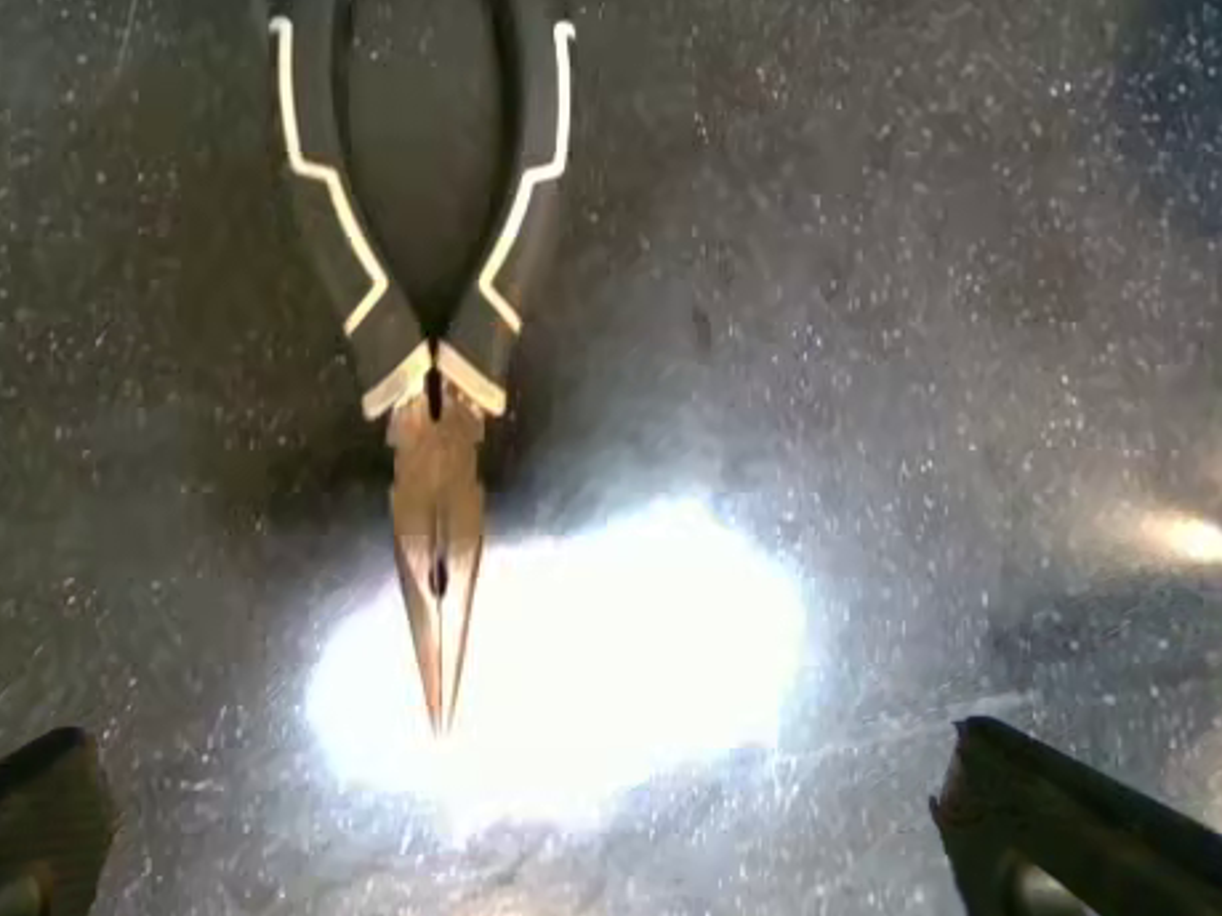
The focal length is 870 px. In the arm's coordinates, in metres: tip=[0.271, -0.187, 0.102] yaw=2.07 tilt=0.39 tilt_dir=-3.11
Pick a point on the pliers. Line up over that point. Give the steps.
Pliers: at (429, 379)
Going straight down, the gripper lands at: (462, 605)
Offset right in the image ~ -0.006 m
Offset up in the image ~ 0.043 m
Image right, in the arm's axes = (cos(yaw), sin(yaw)) = (cos(2.07), sin(2.07)) = (-0.479, 0.878)
Image up, in the arm's axes = (-sin(yaw), cos(yaw)) = (-0.878, -0.479)
Move = offset right * image right + offset up * image up = -0.006 * (-0.479, 0.878) + 0.043 * (-0.878, -0.479) = (-0.035, -0.026) m
Goal = tip + move = (0.271, -0.187) + (-0.035, -0.026) = (0.236, -0.213) m
Distance to move = sqrt((-0.035)**2 + (-0.026)**2) = 0.044 m
Lined up before moving (within 0.02 m)? 0.044 >= 0.02, so no
